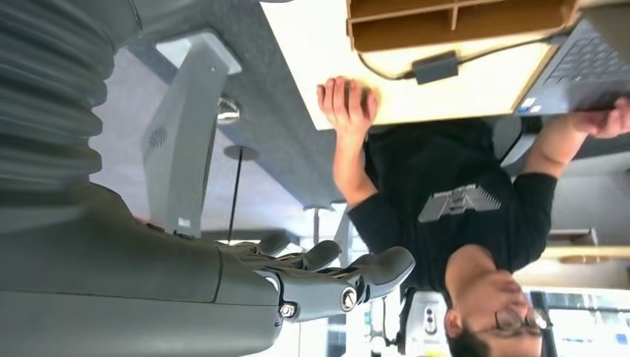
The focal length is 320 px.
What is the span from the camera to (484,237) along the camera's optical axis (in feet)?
2.616

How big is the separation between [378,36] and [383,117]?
0.361 m

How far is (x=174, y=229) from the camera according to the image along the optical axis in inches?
49.15

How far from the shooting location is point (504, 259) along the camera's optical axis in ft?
2.554

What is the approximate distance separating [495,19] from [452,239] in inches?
23.81

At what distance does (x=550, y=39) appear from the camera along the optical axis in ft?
1.471

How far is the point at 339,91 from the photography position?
0.567 m

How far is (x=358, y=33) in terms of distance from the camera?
0.345 meters

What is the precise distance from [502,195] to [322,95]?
0.557 metres

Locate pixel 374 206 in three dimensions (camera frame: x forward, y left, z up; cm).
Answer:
(80.6, -15.0, -6.0)

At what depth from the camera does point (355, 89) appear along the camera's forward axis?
1.844 ft

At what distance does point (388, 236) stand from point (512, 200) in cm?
33.1

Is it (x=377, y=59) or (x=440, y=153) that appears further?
(x=440, y=153)

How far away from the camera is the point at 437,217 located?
85.0 cm

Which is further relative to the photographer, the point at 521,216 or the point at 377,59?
the point at 521,216

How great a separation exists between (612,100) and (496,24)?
0.396m

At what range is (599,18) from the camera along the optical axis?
0.399 meters

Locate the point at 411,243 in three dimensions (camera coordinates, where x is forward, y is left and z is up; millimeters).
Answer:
(848, -257, -161)

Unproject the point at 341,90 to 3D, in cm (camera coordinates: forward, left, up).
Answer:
(56.6, -4.8, 16.3)

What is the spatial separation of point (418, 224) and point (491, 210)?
0.602ft
